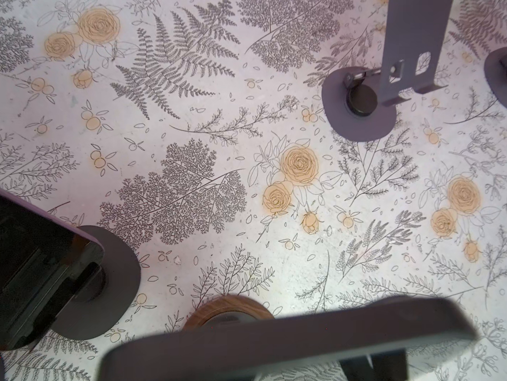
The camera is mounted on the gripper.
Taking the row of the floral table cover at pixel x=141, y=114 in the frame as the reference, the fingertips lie below it.
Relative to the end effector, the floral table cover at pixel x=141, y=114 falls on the left.
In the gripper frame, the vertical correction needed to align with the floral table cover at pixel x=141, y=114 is 7 cm up.
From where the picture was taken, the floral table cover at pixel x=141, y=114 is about 23 cm away.
